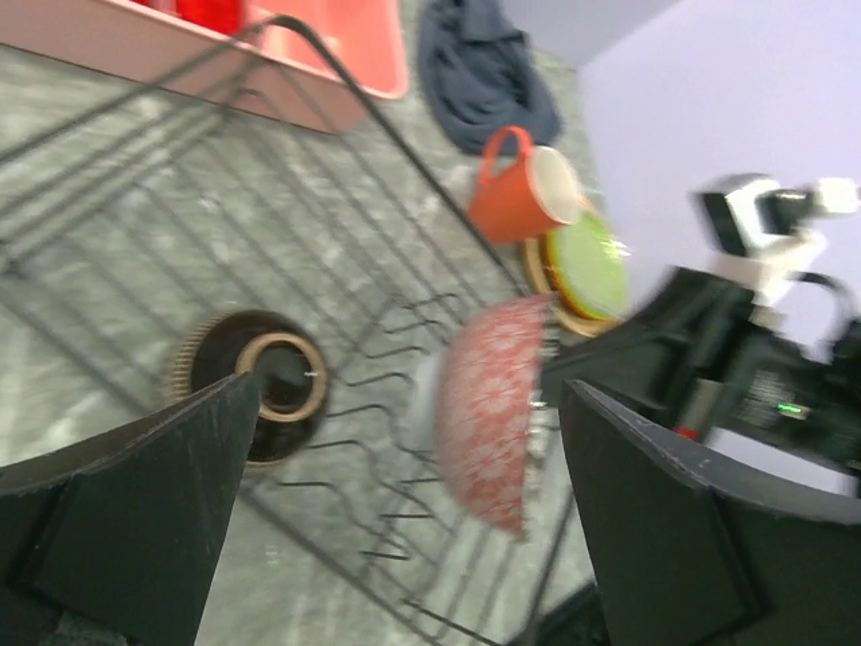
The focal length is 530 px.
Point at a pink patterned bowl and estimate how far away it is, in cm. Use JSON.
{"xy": [491, 411], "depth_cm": 20.5}
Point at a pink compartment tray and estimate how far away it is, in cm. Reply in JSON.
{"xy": [124, 39], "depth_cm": 33.2}
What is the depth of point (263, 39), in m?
0.344
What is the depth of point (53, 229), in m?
0.327
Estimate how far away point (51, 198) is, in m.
0.331
